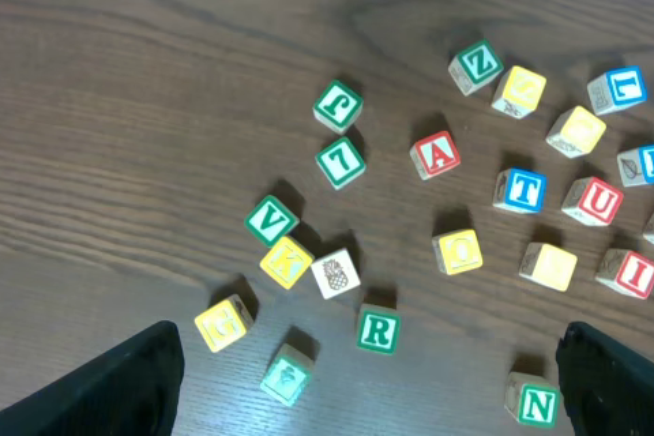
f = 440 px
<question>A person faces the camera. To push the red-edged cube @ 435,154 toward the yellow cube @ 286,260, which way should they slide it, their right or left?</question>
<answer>Right</answer>
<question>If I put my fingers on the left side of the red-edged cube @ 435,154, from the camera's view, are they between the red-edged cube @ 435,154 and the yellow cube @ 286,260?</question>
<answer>Yes</answer>
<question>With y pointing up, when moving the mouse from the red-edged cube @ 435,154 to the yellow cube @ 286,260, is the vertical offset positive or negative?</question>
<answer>Negative</answer>
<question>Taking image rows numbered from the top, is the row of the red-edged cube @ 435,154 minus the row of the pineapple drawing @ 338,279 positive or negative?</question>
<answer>Negative</answer>
